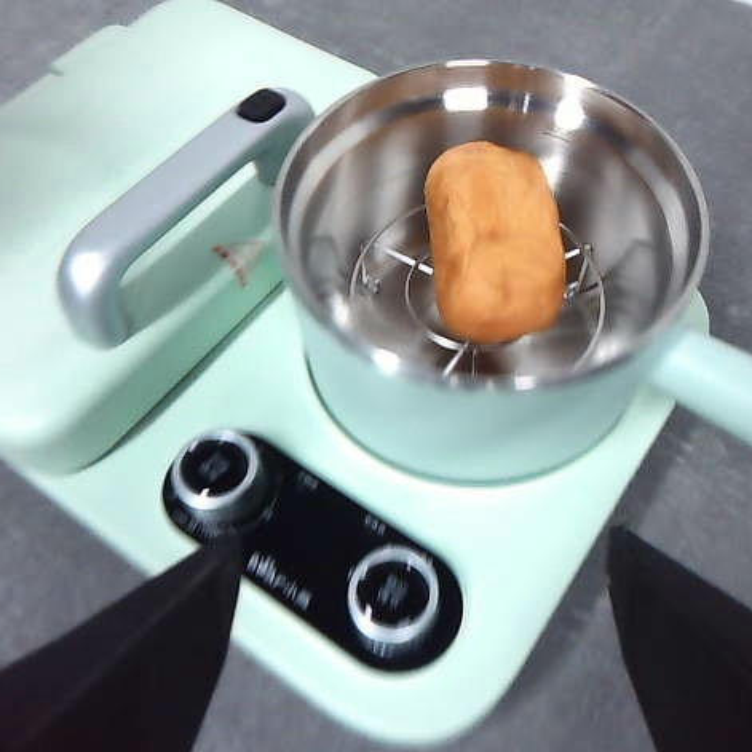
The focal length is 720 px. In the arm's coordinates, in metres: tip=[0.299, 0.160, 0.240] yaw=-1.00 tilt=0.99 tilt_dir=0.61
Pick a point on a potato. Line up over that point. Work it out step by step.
Potato: at (492, 211)
Going straight down, the gripper lands at: (440, 726)
Offset right in the image ≈ 0.021 m
Offset up in the image ≈ 0.157 m
Image right, in the arm's axes = (cos(yaw), sin(yaw)) = (cos(-1.00), sin(-1.00)) = (0.540, -0.841)
Image up, in the arm's axes = (-sin(yaw), cos(yaw)) = (0.841, 0.540)
Move = offset right × image right + offset up × image up = 0.021 × (0.540, -0.841) + 0.157 × (0.841, 0.540) = (0.143, 0.067) m
New position = tip + move = (0.299, 0.160) + (0.143, 0.067) = (0.442, 0.227) m
Length of the move = √(0.143² + 0.067²) = 0.158 m
Lined up before the move (within 0.02 m)? 0.158 ≥ 0.02, so no
